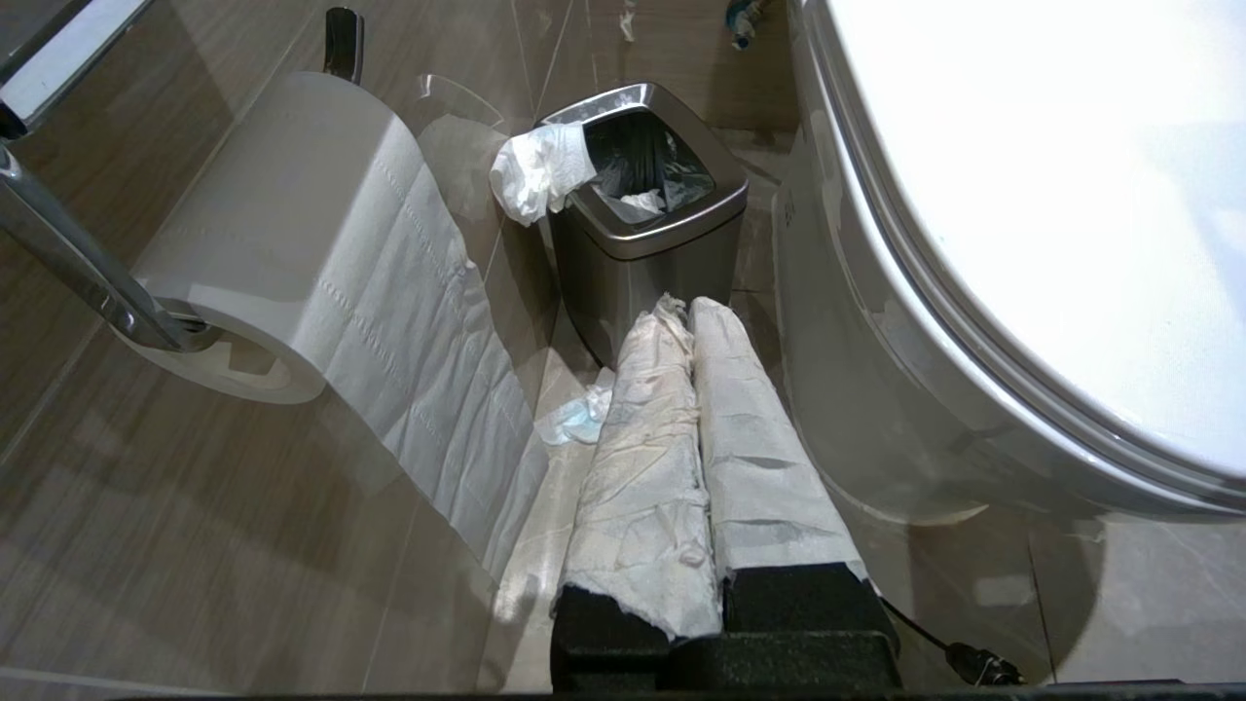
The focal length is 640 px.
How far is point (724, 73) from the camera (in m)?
1.026
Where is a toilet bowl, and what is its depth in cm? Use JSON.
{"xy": [1009, 201], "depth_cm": 39.8}
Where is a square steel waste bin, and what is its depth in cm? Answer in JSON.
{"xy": [629, 261], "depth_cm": 64.3}
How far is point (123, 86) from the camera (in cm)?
21.0
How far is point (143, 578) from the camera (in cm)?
24.0
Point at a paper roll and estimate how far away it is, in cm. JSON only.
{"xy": [305, 249], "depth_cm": 18.5}
